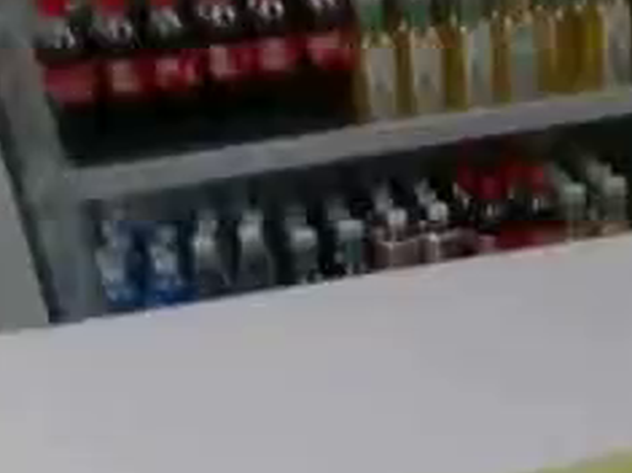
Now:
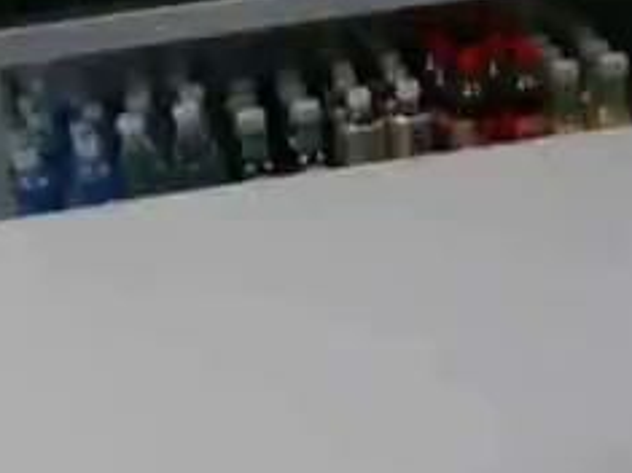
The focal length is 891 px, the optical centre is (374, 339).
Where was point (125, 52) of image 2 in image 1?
[194, 183]
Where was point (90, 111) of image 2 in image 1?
[165, 233]
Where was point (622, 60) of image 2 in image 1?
[622, 182]
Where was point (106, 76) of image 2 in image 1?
[179, 204]
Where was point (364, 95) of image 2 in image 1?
[401, 216]
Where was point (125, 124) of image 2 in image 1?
[197, 244]
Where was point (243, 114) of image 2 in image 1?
[299, 233]
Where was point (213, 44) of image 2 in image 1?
[274, 176]
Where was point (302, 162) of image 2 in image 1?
[348, 271]
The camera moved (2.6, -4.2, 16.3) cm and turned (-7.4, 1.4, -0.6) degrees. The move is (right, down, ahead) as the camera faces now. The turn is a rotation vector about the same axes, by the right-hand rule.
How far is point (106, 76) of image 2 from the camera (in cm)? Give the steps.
Same point in image 1: (179, 204)
Lens distortion: small
Corrected for the turn = (179, 204) rotated by (7.4, -1.4, 0.6) degrees = (152, 80)
Disparity in x = 152 - 106 = 46 px
Pixels from centre = 152 - 374 = -222 px
Depth = (focal length * move right - pixels from centre * move ahead) / disparity = (891 * 2.6 - (-222) * 16.3) / 46 = (2316.6 - (-3618.6)) / 46 = 5935.2 / 46 = 129.0 cm
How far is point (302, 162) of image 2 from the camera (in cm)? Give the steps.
Same point in image 1: (348, 271)
Lens distortion: small
Corrected for the turn = (348, 271) rotated by (7.4, -1.4, 0.6) degrees = (327, 153)
Disparity in x = 327 - 302 = 25 px
Pixels from centre = 327 - 374 = -47 px
Depth = (focal length * move right - pixels from centre * move ahead) / disparity = (891 * 2.6 - (-47) * 16.3) / 25 = (2316.6 - (-766.1)) / 25 = 3082.7 / 25 = 123.3 cm
